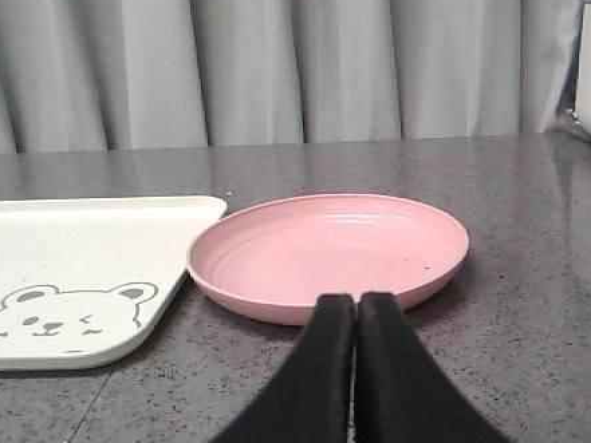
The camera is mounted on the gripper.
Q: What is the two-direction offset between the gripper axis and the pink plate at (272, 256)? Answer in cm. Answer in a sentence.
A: Aligning the claw with the pink plate at (272, 256) in the gripper's own frame takes 5.9 centimeters left and 16.4 centimeters down.
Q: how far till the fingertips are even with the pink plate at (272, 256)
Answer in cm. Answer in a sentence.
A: For the fingertips to be even with the pink plate at (272, 256), the arm must advance 34.5 centimeters.
